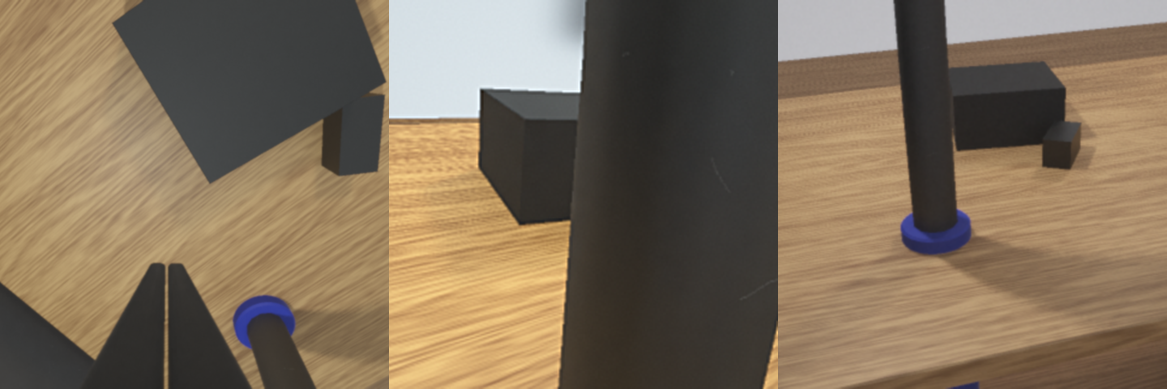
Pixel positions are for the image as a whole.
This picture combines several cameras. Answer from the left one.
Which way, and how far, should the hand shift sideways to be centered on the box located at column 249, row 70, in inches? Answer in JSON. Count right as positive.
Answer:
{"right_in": 2.9}
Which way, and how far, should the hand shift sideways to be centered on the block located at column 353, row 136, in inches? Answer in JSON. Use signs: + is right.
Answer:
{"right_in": 8.2}
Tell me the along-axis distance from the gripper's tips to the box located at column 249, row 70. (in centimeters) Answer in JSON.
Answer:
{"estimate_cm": 24.9}
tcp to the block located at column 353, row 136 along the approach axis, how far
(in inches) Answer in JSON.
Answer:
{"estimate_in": 12.1}
